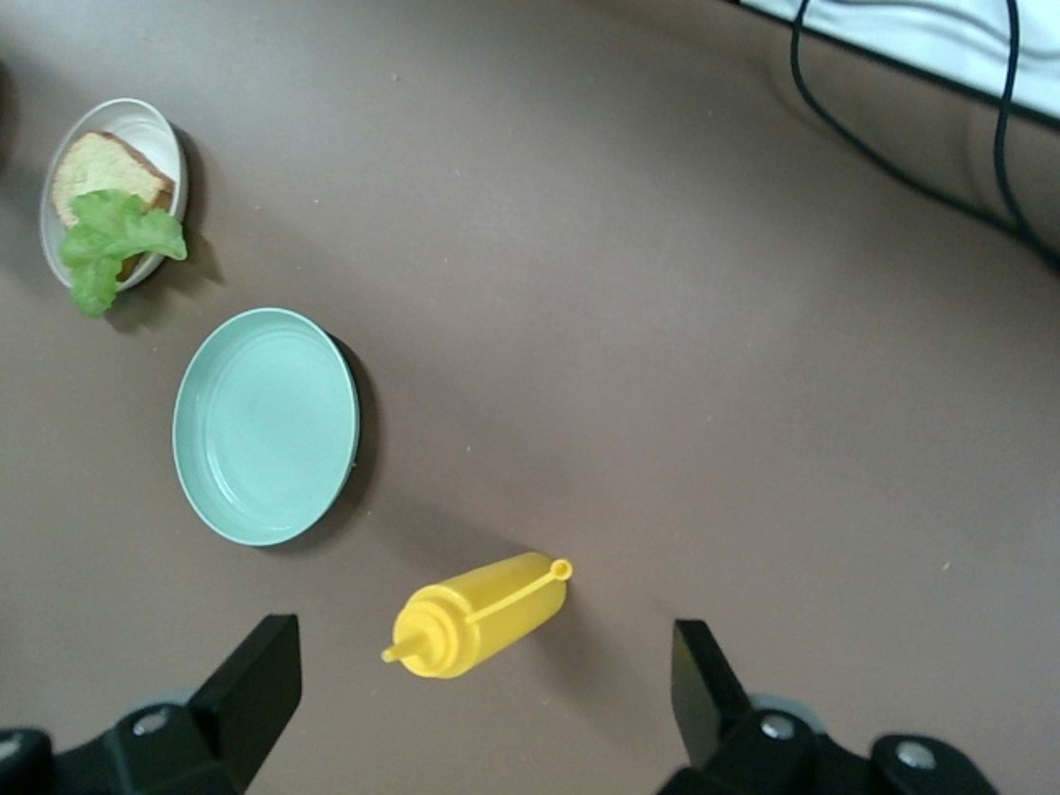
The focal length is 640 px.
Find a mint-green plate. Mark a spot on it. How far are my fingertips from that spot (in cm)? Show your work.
Where the fingertips would meet: pixel (491, 633), depth: about 16.4 cm
Mint-green plate: pixel (267, 423), depth: about 55.6 cm
Ahead = object depth - fingertip depth = 55.6 - 16.4 = 39.2 cm
Right of the fingertips: about -22.1 cm
Down from the fingertips: about -4.0 cm
Straight-line distance = sqrt(ahead^2 + right^2 + down^2) = sqrt(39.2^2 + (-22.1)^2 + (-4.0)^2) = 45.2 cm
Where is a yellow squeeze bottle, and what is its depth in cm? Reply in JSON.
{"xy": [461, 620], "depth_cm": 32.5}
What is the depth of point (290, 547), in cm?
54.2
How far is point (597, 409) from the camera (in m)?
0.45
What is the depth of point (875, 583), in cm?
38.1
